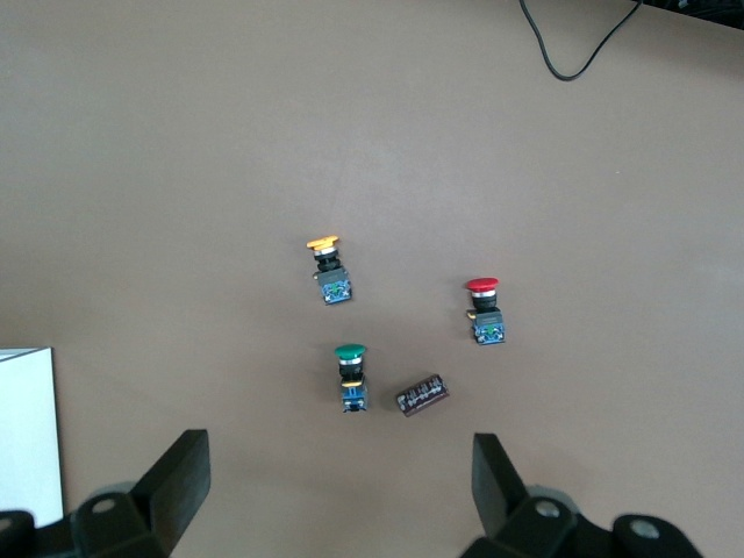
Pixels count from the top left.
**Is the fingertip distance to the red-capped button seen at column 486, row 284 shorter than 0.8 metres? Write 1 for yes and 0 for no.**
1

